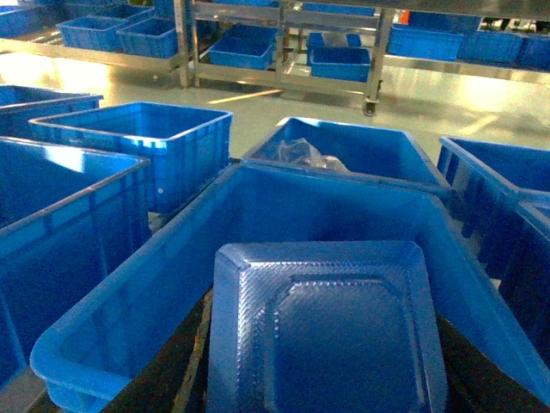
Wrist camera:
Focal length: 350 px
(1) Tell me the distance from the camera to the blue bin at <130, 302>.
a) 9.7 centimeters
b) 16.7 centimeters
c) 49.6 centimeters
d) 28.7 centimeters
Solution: d)
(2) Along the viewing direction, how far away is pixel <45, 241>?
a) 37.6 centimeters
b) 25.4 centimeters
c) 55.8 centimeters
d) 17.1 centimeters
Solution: a)
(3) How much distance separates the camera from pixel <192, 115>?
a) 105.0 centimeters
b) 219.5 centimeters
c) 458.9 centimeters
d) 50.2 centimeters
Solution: a)
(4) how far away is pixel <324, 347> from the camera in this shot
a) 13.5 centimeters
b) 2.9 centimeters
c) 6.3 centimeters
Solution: c)
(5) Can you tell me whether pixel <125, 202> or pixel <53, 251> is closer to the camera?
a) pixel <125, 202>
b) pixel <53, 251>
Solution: b)
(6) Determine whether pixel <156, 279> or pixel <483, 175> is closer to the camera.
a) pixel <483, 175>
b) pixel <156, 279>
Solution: b)
